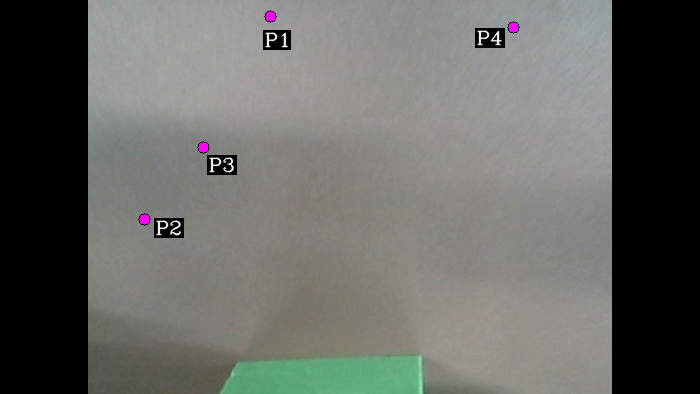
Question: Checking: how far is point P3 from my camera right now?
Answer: approx. 16.4 centimetres

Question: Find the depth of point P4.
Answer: approx. 15.1 centimetres

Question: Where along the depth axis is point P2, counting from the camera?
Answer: approx. 17.0 centimetres

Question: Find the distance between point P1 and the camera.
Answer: approx. 15.7 centimetres

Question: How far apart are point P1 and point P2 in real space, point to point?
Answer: approx. 7.2 centimetres

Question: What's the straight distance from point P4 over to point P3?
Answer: approx. 9.5 centimetres

